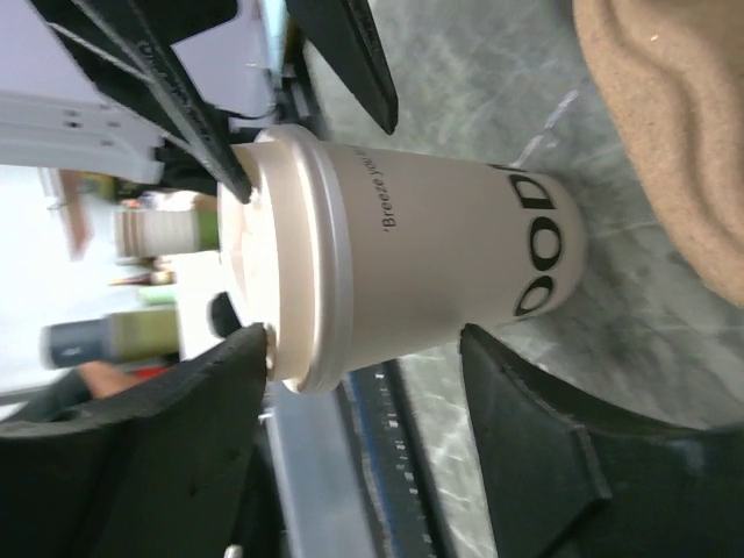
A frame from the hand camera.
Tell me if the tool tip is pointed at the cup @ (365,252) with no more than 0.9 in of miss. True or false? False.
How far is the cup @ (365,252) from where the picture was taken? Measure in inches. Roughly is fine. Looking through the camera, the cup @ (365,252) is about 5 in away.
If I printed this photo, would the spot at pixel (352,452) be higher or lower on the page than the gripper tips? In the photo, the spot at pixel (352,452) appears lower than the gripper tips.
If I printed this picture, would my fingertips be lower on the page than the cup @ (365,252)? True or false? True.
